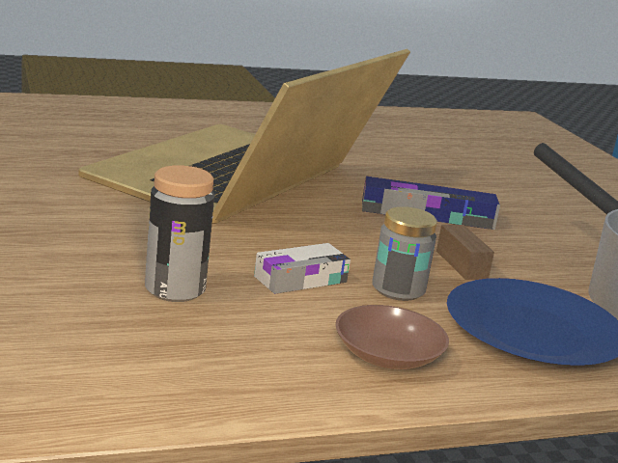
If you measured straight from the point at x=302, y=74 to the plate at x=535, y=320 with a ruler, what would you get?
(A) 1055.7 centimetres
(B) 483.6 centimetres

(B)

I need to know: is the box at x=301, y=267 nearer the camera than the point at x=499, y=114 is?
(A) Yes
(B) No

(A)

From where the camera sits, does the point at x=440, y=252 lie nearer than the point at x=178, y=272?
(A) Yes
(B) No

(B)

Distance of the block at x=464, y=252 relative to the box at x=301, y=267?
(A) 11.7 centimetres
(B) 22.1 centimetres

(B)

Could you estimate how far the plate at x=535, y=320 is from the camera?
(A) 75.2 centimetres
(B) 154.3 centimetres
(C) 107.7 centimetres

(C)

For this image, determine the depth of the block at x=464, y=252.
(A) 275.0 centimetres
(B) 179.2 centimetres
(C) 116.7 centimetres

(C)

Okay, how far behind the point at x=414, y=216 does the point at x=548, y=215 sit?
(A) 17.3 centimetres
(B) 34.2 centimetres

(B)

